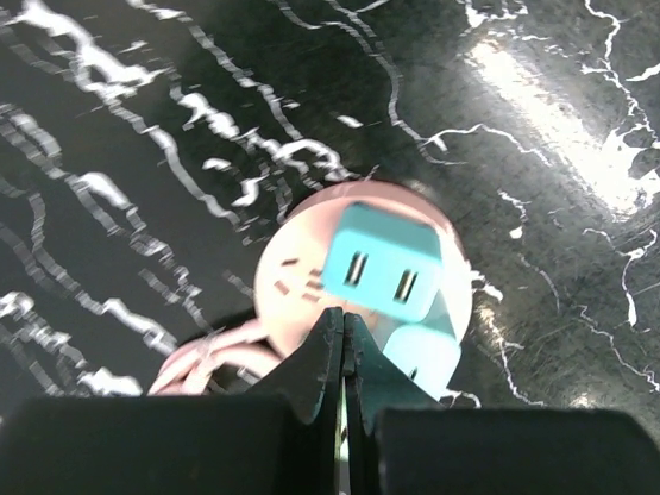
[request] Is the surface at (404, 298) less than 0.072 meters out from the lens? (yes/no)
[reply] No
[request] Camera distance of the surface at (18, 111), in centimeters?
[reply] 23.9 centimeters
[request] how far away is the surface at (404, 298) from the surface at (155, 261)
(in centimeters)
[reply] 15.5 centimeters
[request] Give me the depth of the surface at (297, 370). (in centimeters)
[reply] 9.3 centimeters
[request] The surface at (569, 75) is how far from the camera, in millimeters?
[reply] 193 millimeters
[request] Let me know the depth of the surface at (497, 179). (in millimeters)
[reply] 213 millimeters
